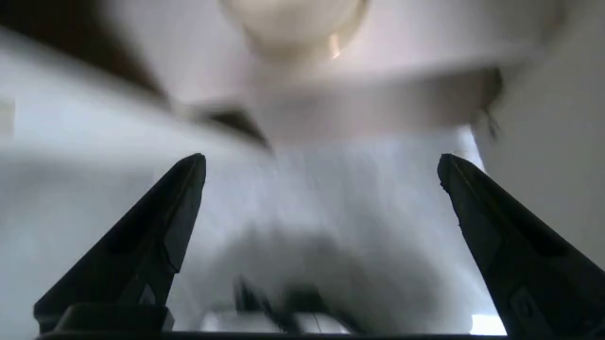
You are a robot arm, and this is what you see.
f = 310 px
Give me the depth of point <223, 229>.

80.0 centimeters from the camera.

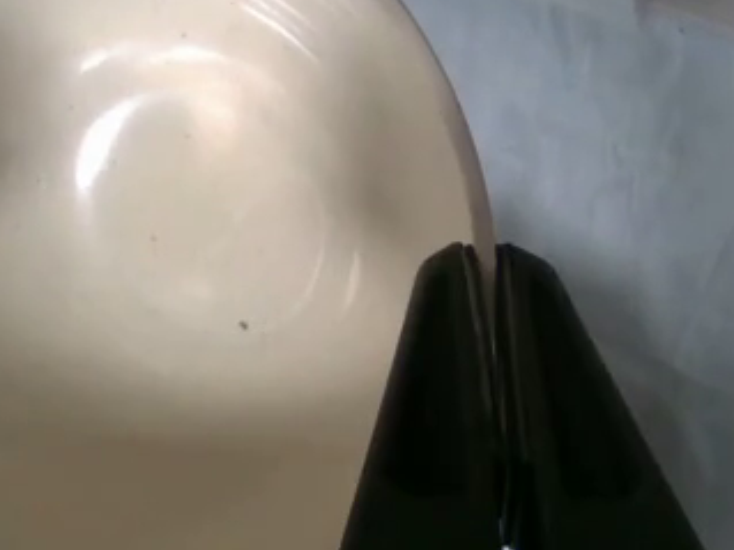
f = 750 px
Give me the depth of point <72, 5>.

17.3 centimeters from the camera.

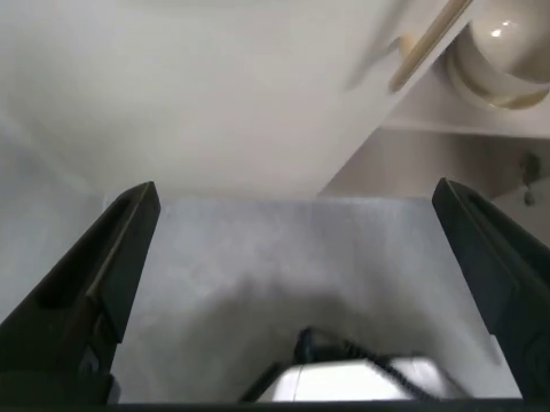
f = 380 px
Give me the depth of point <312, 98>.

35.0 centimeters from the camera.

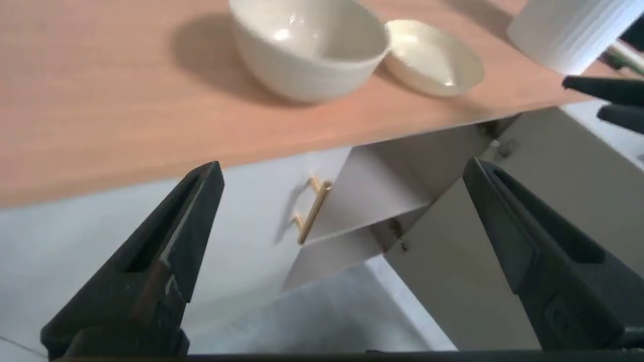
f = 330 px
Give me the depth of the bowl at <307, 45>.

36.0 centimeters from the camera.

